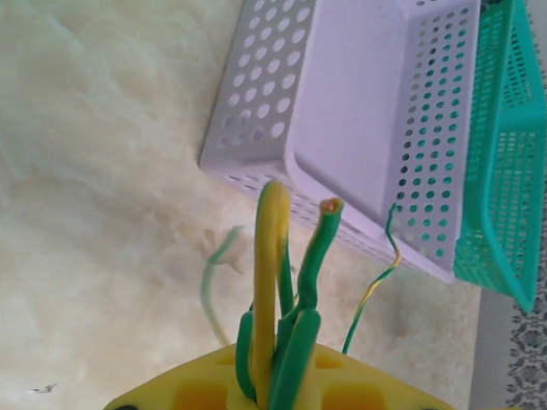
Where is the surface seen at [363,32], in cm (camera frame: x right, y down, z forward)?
(9.1, -17.5, 41.9)

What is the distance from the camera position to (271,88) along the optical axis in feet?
0.748

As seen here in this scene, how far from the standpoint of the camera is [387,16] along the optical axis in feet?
1.513

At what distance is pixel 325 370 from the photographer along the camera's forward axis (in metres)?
0.075

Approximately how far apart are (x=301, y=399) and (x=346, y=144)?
0.343m

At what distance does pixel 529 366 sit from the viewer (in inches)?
27.07

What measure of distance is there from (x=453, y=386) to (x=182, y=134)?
565 millimetres

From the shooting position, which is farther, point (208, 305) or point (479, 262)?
point (479, 262)

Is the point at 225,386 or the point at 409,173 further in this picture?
the point at 409,173

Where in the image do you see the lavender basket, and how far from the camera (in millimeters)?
(366, 85), 423 millimeters

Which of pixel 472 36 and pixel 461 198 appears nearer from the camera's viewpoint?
pixel 461 198

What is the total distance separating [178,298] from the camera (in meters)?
0.246

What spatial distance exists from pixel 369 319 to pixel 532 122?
0.468 metres

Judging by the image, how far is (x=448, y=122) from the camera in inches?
16.70

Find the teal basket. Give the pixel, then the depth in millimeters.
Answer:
[507,168], 636 millimeters

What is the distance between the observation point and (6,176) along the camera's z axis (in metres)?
0.181

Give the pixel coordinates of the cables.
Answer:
(288, 274)

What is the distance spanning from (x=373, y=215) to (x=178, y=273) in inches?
9.46

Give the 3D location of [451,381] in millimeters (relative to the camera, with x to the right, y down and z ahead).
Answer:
(260, 258, 590)

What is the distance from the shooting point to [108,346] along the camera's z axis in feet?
0.698
